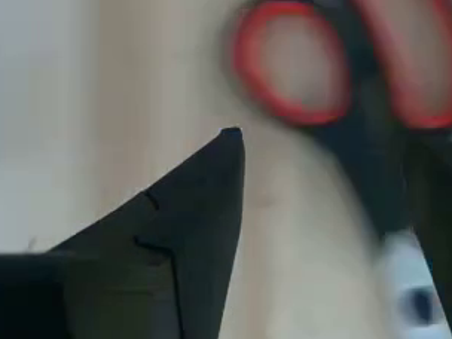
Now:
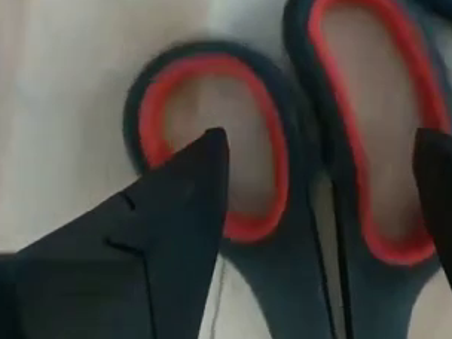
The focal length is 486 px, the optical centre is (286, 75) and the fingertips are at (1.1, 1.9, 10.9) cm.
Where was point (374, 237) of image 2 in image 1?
[414, 114]
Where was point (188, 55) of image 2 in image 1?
[270, 1]
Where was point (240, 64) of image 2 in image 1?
[302, 6]
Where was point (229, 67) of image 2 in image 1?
[296, 8]
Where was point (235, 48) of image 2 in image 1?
out of view
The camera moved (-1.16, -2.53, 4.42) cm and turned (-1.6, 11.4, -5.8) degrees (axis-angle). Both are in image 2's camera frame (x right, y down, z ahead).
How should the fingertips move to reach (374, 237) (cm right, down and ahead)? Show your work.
Match in image 1: (414, 114)
Lens distortion: small
Corrected for the turn = (414, 114) rotated by (1.6, -11.4, 5.8) degrees = (311, 107)
Shift in y = 107 - 237 = -130 px
Pixels from centre = 107 - 75 = 32 px
Depth = (focal length × move down - pixels from centre × move ahead) / shift = (486 × (-2.53) - 32 × 4.42) / (-130) = (-1229.58 - 141.44) / (-130) = -1371.02 / (-130) = 10.5 cm
Right of the camera = (x - centre x) × depth / focal length = (374 - 286) × 10.5 / 486 = 1.9 cm
Down from the camera = (y - centre y) × depth / focal length = (237 - 75) × 10.5 / 486 = 3.5 cm
From the fingertips = (right, down, depth) - fingertips = (1.9, 3.5, 10.5) - (1.1, 1.9, 10.9) = (0.8, 1.6, -0.4) cm
Would closing now pinch that exact spot? maybe
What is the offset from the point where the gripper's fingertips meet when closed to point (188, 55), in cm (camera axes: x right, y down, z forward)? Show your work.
Match in image 1: (270, 1)
Lens distortion: small
Corrected for the turn = (270, 1) rotated by (1.6, -11.4, 5.8) degrees = (180, -21)
Shift in y = -21 - 55 = -76 px
Pixels from centre = -21 - 75 = -96 px
Depth = (focal length × move down - pixels from centre × move ahead) / shift = (486 × (-2.53) - (-96) × 4.42) / (-76) = (-1229.58 - (-424.32)) / (-76) = -805.26 / (-76) = 10.6 cm
Right of the camera = (x - centre x) × depth / focal length = (188 - 286) × 10.6 / 486 = -2.1 cm
Down from the camera = (y - centre y) × depth / focal length = (55 - 75) × 10.6 / 486 = -0.4 cm
From the fingertips = (right, down, depth) - fingertips = (-2.1, -0.4, 10.6) - (1.1, 1.9, 10.9) = (-3.2, -2.3, -0.3) cm
Would closing now pinch that exact spot? no
